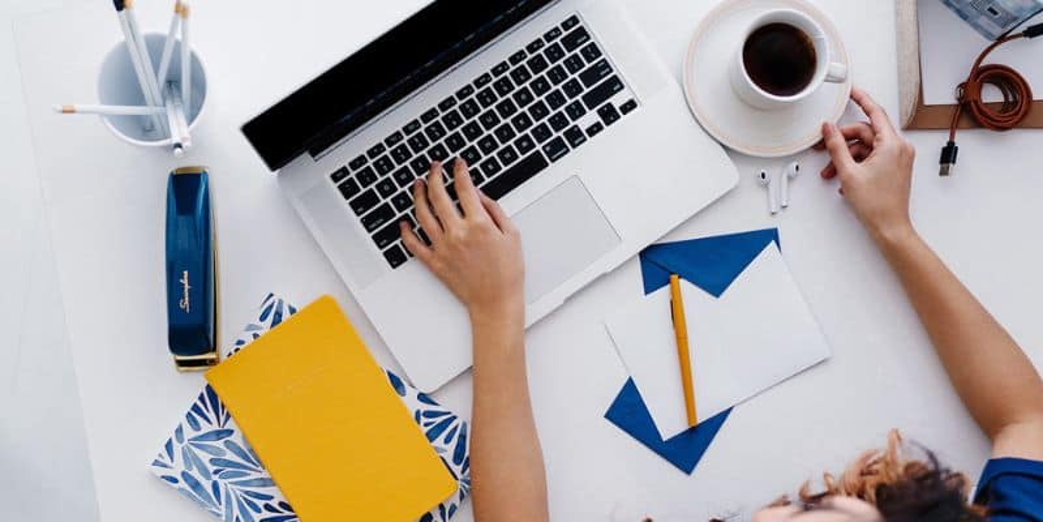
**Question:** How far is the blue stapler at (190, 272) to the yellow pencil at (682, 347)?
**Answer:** That's roughly 0.443 m.

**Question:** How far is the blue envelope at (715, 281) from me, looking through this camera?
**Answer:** The depth is 1.014 m.

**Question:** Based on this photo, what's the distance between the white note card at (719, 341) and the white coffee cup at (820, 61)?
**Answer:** About 0.265 m.

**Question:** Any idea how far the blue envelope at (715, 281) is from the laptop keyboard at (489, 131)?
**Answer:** 0.249 m

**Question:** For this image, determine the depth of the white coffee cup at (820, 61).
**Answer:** Its depth is about 0.963 m.

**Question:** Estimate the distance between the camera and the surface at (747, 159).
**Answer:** I'd estimate 1.029 m.

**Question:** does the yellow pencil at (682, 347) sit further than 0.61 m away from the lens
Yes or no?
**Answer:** Yes

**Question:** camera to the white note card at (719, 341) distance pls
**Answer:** That's 1.008 m.

